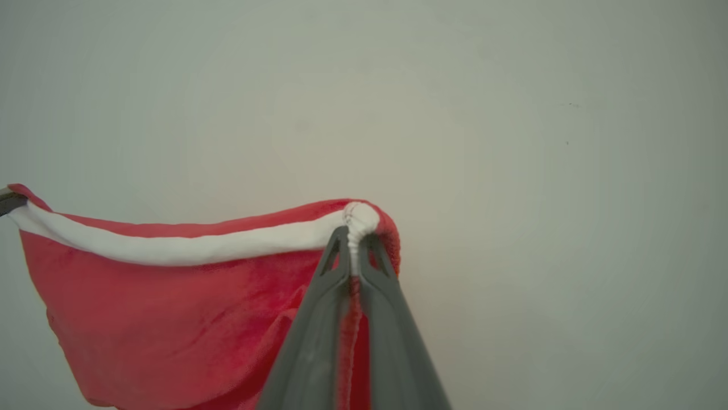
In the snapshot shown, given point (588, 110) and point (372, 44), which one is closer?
point (588, 110)

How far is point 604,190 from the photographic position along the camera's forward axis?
222 mm

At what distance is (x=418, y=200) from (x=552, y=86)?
0.149m

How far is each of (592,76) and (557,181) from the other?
9.2 cm

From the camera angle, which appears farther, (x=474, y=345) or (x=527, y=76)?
(x=474, y=345)

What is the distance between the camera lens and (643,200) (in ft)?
0.706

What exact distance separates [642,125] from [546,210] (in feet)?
0.319

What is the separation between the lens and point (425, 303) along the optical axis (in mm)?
281

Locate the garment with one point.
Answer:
(171,308)

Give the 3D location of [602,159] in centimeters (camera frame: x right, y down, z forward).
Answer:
(19.4, -5.6, 22.1)

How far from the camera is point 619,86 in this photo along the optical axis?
217mm

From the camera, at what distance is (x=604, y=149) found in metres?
0.221

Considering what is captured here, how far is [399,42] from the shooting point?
26.0 centimetres

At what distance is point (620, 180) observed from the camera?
0.218m

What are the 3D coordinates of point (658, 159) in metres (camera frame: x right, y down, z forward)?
(0.234, -0.054, 0.210)

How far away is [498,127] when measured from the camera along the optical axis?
0.247m

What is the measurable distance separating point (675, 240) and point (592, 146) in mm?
98
